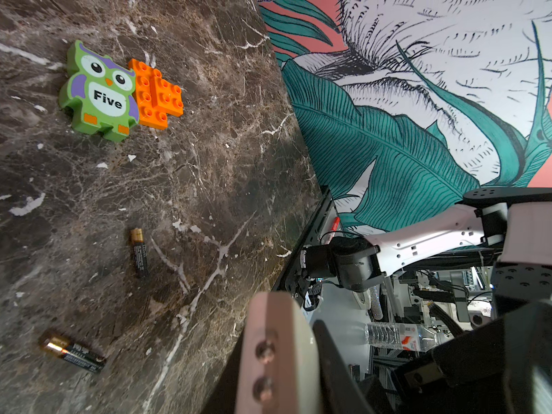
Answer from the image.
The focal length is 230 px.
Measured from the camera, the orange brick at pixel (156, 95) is 0.251m away.
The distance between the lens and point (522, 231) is 0.290m.
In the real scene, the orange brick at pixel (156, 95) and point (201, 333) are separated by 0.251m, point to point.
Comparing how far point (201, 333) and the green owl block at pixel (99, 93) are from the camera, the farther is point (201, 333).
